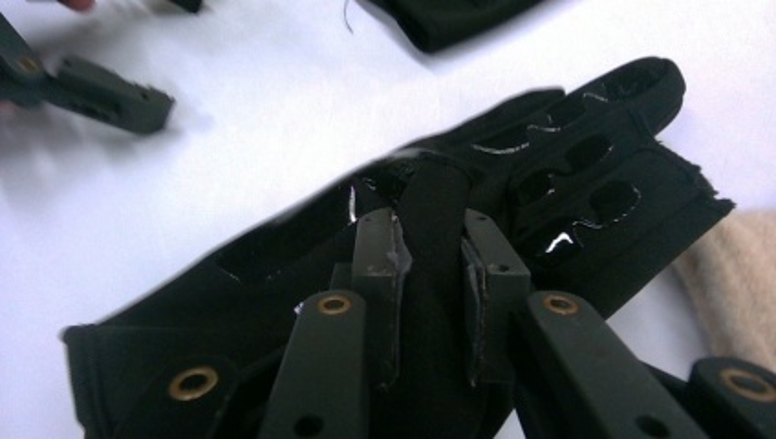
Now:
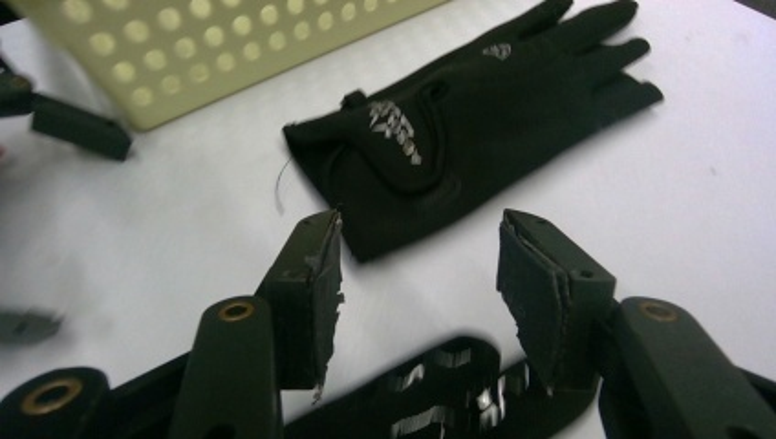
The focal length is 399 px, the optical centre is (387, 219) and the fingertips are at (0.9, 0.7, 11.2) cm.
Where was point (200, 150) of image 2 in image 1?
[267, 1]
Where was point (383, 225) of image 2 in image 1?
[448, 18]
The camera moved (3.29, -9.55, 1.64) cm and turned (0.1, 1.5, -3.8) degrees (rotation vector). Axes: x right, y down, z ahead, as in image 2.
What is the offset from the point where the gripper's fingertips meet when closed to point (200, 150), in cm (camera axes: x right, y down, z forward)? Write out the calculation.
Same point in image 1: (267, 1)
Lens distortion: small
With the camera's turn undone = (267, 1) rotated by (-0.1, -1.5, 3.8) degrees = (270, -8)
Parallax in y = -8 - 150 = -158 px
Pixels from centre = -8 - 219 = -227 px
Depth = (focal length * move down - pixels from centre * move ahead) / parallax = (399 * (-9.55) - (-227) * 1.64) / (-158) = (-3810.45 - (-372.28)) / (-158) = -3438.17 / (-158) = 21.8 cm
Right of the camera = (x - centre x) * depth / focal length = (200 - 387) * 21.8 / 399 = -10.2 cm
Down from the camera = (y - centre y) * depth / focal length = (150 - 219) * 21.8 / 399 = -3.8 cm
From the fingertips = (right, down, depth) - fingertips = (-10.2, -3.8, 21.8) - (0.9, 0.7, 11.2) = (-11.1, -4.5, 10.6) cm
Would the fingertips close on that exact spot? no
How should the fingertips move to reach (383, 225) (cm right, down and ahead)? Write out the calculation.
Same point in image 1: (448, 18)
Lens distortion: small
With the camera's turn undone = (448, 18) rotated by (-0.1, -1.5, 3.8) degrees = (450, 24)
Parallax in y = 24 - 225 = -201 px
Pixels from centre = 24 - 219 = -195 px
Depth = (focal length * move down - pixels from centre * move ahead) / parallax = (399 * (-9.55) - (-195) * 1.64) / (-201) = (-3810.45 - (-319.8)) / (-201) = -3490.65 / (-201) = 17.4 cm
Right of the camera = (x - centre x) * depth / focal length = (383 - 387) * 17.4 / 399 = -0.2 cm
Down from the camera = (y - centre y) * depth / focal length = (225 - 219) * 17.4 / 399 = 0.3 cm
From the fingertips = (right, down, depth) - fingertips = (-0.2, 0.3, 17.4) - (0.9, 0.7, 11.2) = (-1.1, -0.4, 6.2) cm
Would the fingertips close on that exact spot? no
